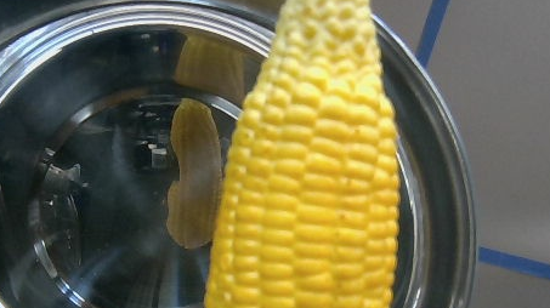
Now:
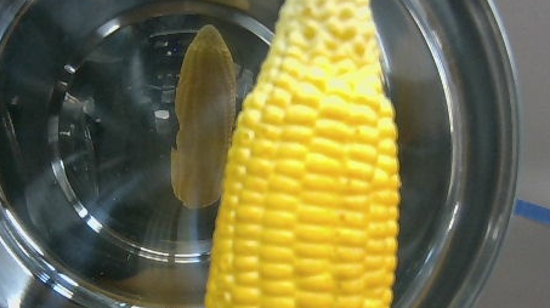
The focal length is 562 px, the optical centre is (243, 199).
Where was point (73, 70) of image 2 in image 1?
[53, 152]
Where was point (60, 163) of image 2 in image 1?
[41, 243]
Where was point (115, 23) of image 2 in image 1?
[97, 106]
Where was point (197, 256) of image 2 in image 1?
out of view
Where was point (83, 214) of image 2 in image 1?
[65, 290]
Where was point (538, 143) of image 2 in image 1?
[512, 196]
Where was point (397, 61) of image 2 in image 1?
hidden
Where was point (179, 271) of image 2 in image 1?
out of view
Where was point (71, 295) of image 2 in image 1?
out of view
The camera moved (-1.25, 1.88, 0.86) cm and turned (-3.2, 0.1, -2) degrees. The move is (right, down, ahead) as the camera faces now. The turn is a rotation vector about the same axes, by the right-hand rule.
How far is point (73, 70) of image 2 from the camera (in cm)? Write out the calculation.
Match in image 1: (53, 152)
Lens distortion: small
With the camera's turn undone = (53, 152) rotated by (3.2, -0.1, 2) degrees = (53, 113)
Parallax in y = 113 − 70 = 43 px
Pixels from centre = 113 − 199 = -86 px
Depth = (focal length × move down − pixels from centre × move ahead) ÷ parallax = (562 × 1.88 − (-86) × 0.86) ÷ 43 = (1056.56 − (-73.96)) ÷ 43 = 1130.52 ÷ 43 = 26.3 cm
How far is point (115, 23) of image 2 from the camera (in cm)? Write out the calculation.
Match in image 1: (97, 106)
Lens distortion: small
With the camera's turn undone = (97, 106) rotated by (3.2, -0.1, 2) degrees = (98, 68)
Parallax in y = 68 − 23 = 45 px
Pixels from centre = 68 − 199 = -131 px
Depth = (focal length × move down − pixels from centre × move ahead) ÷ parallax = (562 × 1.88 − (-131) × 0.86) ÷ 45 = (1056.56 − (-112.66)) ÷ 45 = 1169.22 ÷ 45 = 26.0 cm
